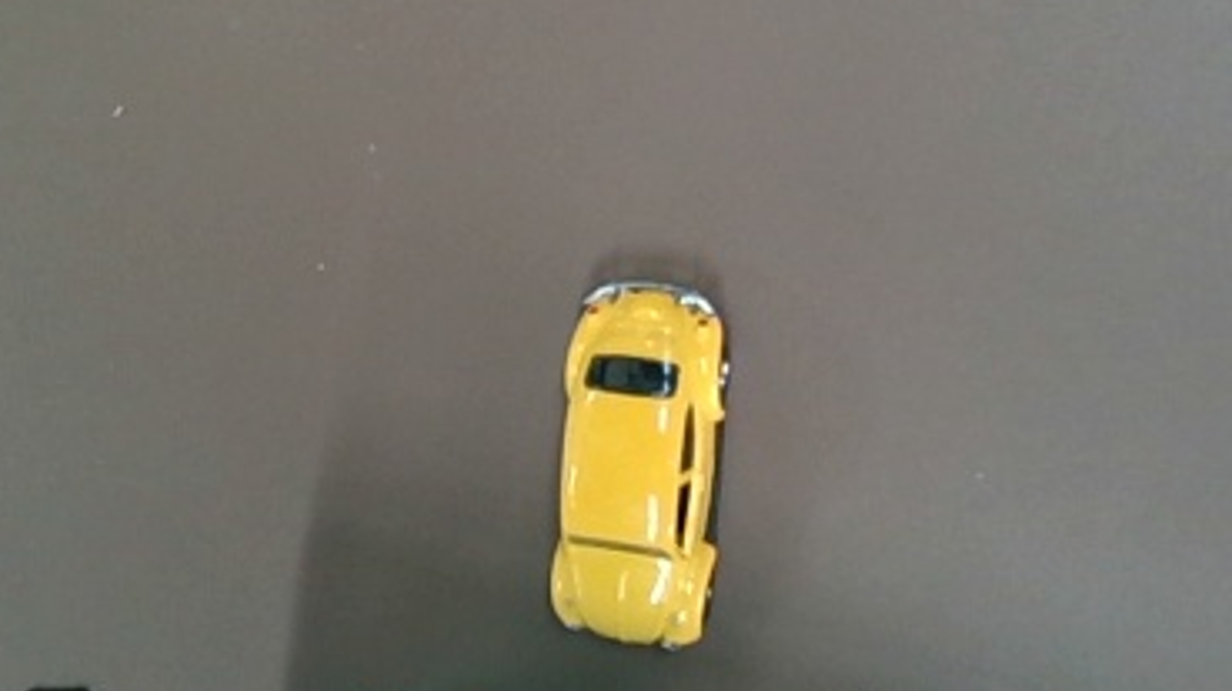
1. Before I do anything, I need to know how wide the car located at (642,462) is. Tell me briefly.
The true width of the car located at (642,462) is 0.045 meters.
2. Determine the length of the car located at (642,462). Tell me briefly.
The real-world length of the car located at (642,462) comes to approximately 0.105 meters.
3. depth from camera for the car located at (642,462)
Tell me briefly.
Relative to the camera, the car located at (642,462) sits at a depth of 0.361 meters.
